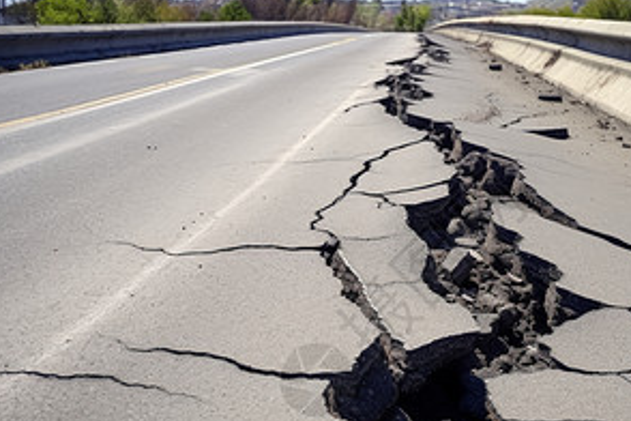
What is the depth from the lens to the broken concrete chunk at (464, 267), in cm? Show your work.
Edge pixels: (473, 249), (445, 279)
Actual span parallel to the image plane ≈ 23.3 cm
Apparent span = √((473 − 445)² + (279 − 249)²) = 41 px
Focal length ≈ 650 px
Depth = focal length × actual span / apparent span = 650 × 23.3 / 41 = 369.4 cm
